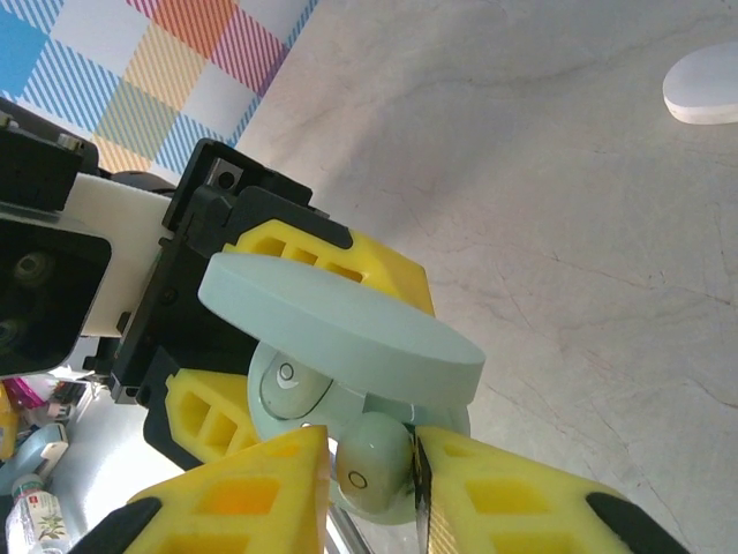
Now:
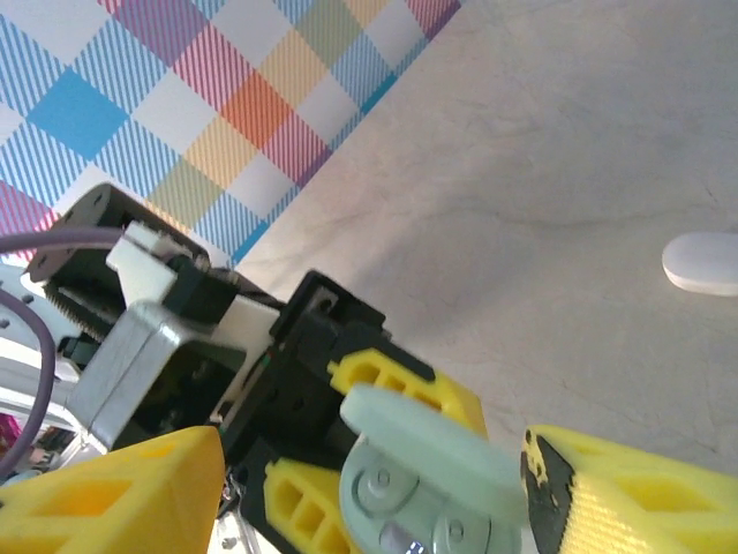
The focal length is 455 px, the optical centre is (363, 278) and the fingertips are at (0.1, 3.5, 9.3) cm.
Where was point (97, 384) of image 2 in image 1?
out of view
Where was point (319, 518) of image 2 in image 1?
[232, 431]
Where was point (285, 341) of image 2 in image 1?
[177, 229]
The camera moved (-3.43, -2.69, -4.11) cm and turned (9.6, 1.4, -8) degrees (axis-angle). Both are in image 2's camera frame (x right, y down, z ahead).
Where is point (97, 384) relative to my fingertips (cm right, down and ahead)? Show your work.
In image 1: out of view, so can't triangulate
Depth ≈ 12.6 cm
Right of the camera = (x − centre x) × depth ÷ focal length = (97 − 363) × 12.6 ÷ 455 = -7.4 cm
Down from the camera = (y − centre y) × depth ÷ focal length = (384 − 278) × 12.6 ÷ 455 = 2.9 cm
Offset = (right, down, depth) − fingertips = (-7.4, 2.9, 12.6) − (0.1, 3.5, 9.3) = (-7.5, -0.6, 3.3) cm
Between the fingers? no
